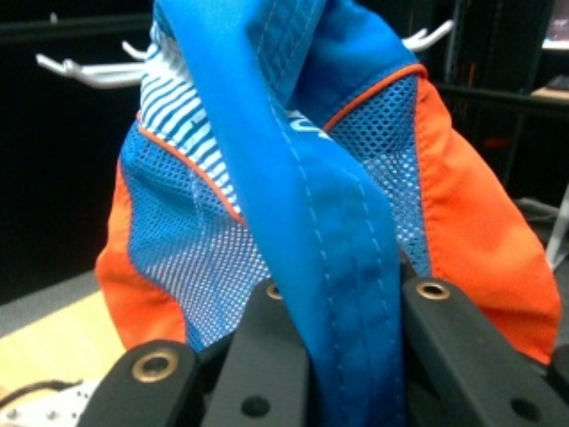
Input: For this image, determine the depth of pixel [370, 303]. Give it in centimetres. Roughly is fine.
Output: 7 centimetres
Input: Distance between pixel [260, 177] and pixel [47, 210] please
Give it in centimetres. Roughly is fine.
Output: 153 centimetres
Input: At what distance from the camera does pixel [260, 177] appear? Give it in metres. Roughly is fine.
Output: 0.07 metres
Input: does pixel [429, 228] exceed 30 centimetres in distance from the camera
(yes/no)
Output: No
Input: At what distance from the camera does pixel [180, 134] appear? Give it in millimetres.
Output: 118 millimetres
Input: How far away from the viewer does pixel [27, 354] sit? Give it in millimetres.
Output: 562 millimetres
